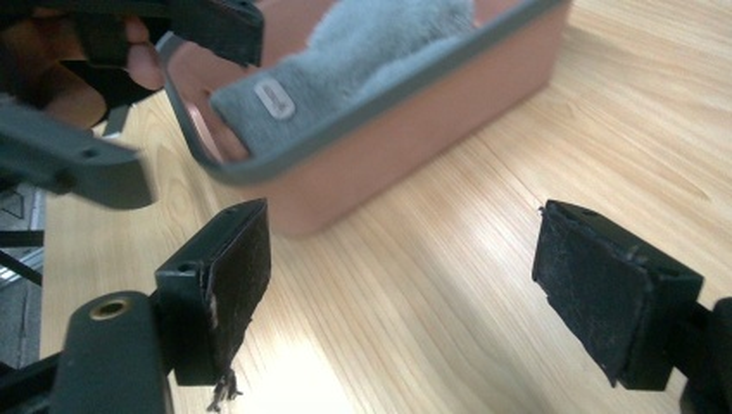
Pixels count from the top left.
Prompt: the depth at the bin wall at (415, 147)?
Response: Along the camera's viewing axis, the bin wall at (415, 147) is 0.250 meters out.

Prompt: the depth at the towel at (372, 43)?
Response: Along the camera's viewing axis, the towel at (372, 43) is 0.256 meters out.

Prompt: the depth at the spot at (470, 187)?
Response: Along the camera's viewing axis, the spot at (470, 187) is 0.254 meters out.

Prompt: the depth at the spot at (320, 249)?
Response: Along the camera's viewing axis, the spot at (320, 249) is 0.254 meters out.

Prompt: the depth at the spot at (435, 62)?
Response: Along the camera's viewing axis, the spot at (435, 62) is 0.202 meters out.

Prompt: the depth at the spot at (517, 363)?
Response: Along the camera's viewing axis, the spot at (517, 363) is 0.190 meters out.

